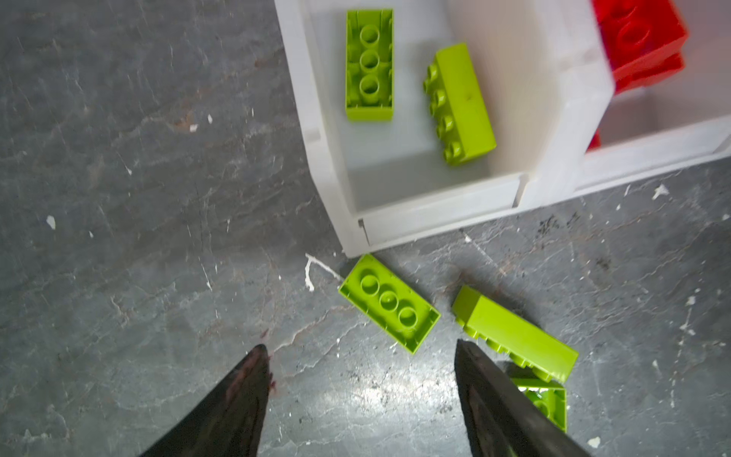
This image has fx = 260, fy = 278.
### If the picture were rotated 270 degrees clockwise, would the green lego near 379,294 appear below or above the green brick near 511,335?
Options: above | below
below

### Suppose a half-photo thumbnail must exclude the green brick near 511,335. Which half, right or left, should it show?
Options: right | left
left

